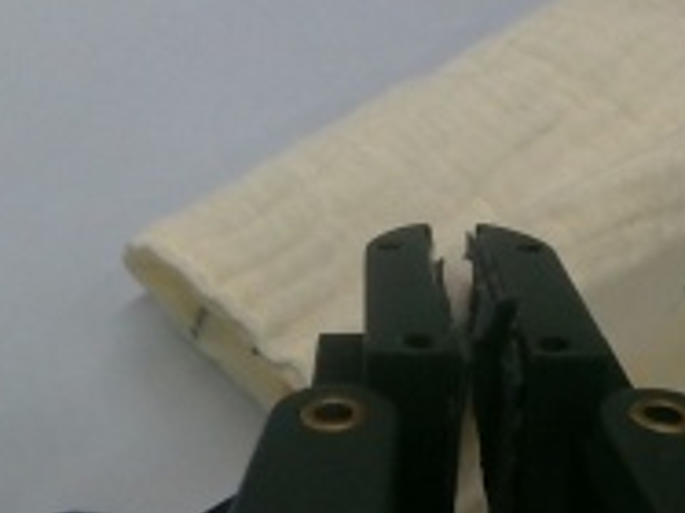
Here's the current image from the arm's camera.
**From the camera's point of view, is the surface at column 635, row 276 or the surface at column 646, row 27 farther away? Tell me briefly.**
The surface at column 646, row 27.

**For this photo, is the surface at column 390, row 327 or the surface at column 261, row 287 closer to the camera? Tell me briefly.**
Should be the surface at column 390, row 327.

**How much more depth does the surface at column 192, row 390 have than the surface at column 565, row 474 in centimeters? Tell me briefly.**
7.7cm.

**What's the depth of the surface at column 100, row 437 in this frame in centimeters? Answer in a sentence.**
I'd say 15.3cm.

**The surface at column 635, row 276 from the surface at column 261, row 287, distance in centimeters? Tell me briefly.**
Around 6.8cm.

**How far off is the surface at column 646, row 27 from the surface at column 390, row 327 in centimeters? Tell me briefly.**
Roughly 15.9cm.

